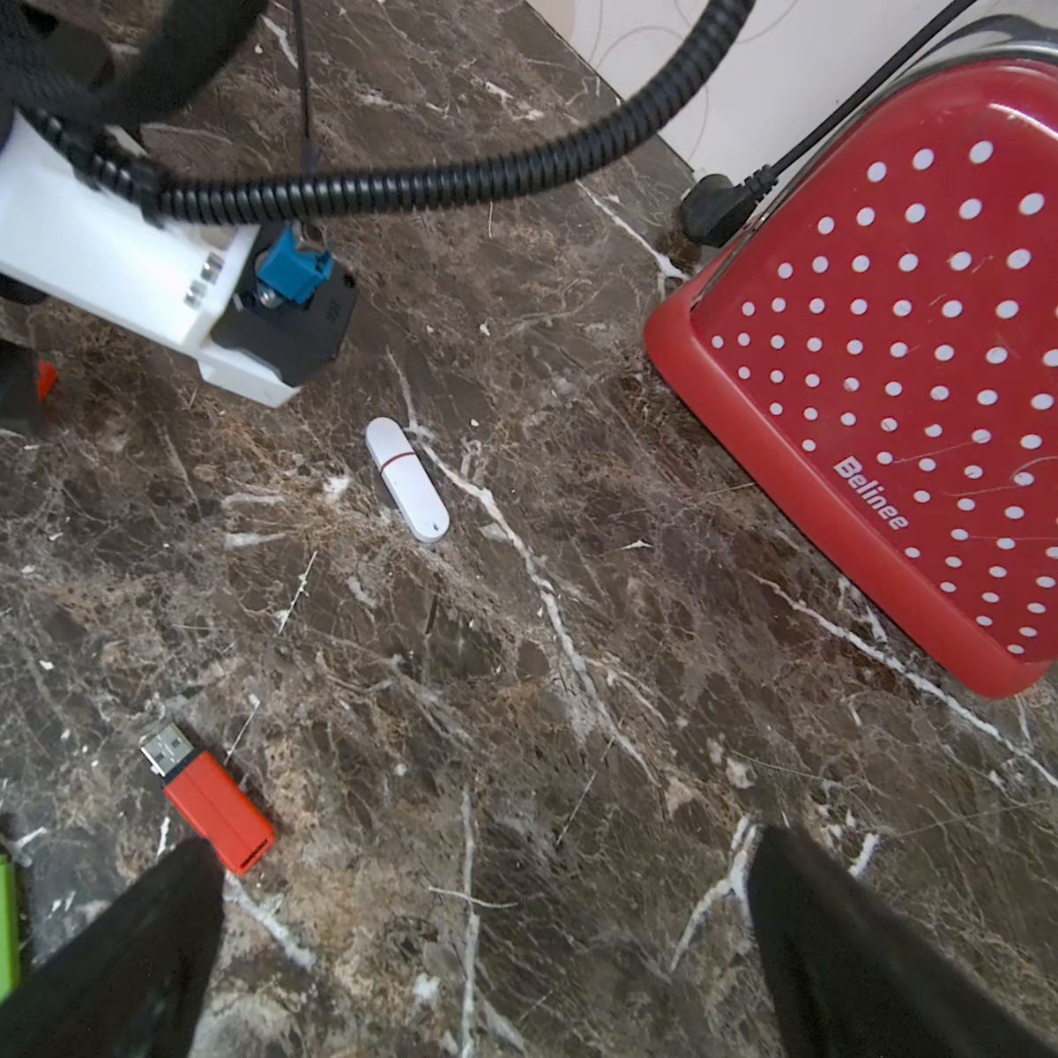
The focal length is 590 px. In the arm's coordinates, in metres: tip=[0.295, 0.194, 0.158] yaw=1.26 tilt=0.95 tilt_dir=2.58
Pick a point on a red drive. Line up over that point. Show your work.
Red drive: at (220, 811)
Spot straight below the gripper: (367, 841)
Gap right in the picture: about -0.051 m
Gap up in the picture: about 0.009 m
Picture right, in the arm's axes = (cos(yaw), sin(yaw)) = (cos(1.26), sin(1.26)) = (0.306, 0.952)
Picture up, in the arm's axes = (-sin(yaw), cos(yaw)) = (-0.952, 0.306)
Move = gap right * picture right + gap up * picture up = -0.051 * (0.306, 0.952) + 0.009 * (-0.952, 0.306) = (-0.024, -0.046) m
New position = tip + move = (0.295, 0.194) + (-0.024, -0.046) = (0.271, 0.148) m
Length of the move = sqrt((-0.024)^2 + (-0.046)^2) = 0.052 m
Already lined up (within 0.02 m)? 0.052 >= 0.02, so no
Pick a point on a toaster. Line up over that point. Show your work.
Toaster: at (1022, 368)
Spot straight below the gripper: (367, 841)
Gap right in the picture: about 0.216 m
Gap up in the picture: about 0.155 m
Picture right, in the arm's axes = (cos(yaw), sin(yaw)) = (cos(1.26), sin(1.26)) = (0.306, 0.952)
Picture up, in the arm's axes = (-sin(yaw), cos(yaw)) = (-0.952, 0.306)
Move = gap right * picture right + gap up * picture up = 0.216 * (0.306, 0.952) + 0.155 * (-0.952, 0.306) = (-0.081, 0.253) m
New position = tip + move = (0.295, 0.194) + (-0.081, 0.253) = (0.214, 0.447) m
Length of the move = sqrt((-0.081)^2 + 0.253^2) = 0.266 m
Already lined up (within 0.02 m)? 0.266 >= 0.02, so no
